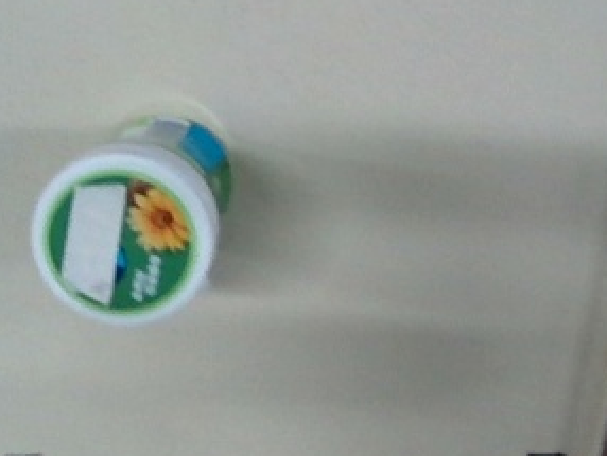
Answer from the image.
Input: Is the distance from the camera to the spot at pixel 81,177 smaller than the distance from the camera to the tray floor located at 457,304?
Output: yes
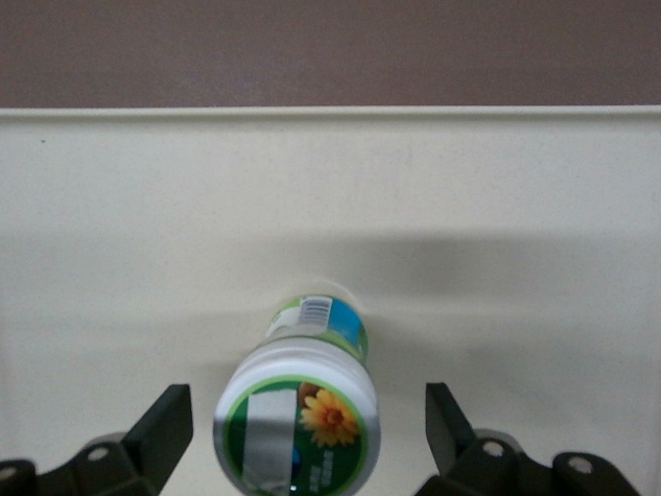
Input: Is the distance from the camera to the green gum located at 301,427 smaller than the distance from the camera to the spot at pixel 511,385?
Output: yes
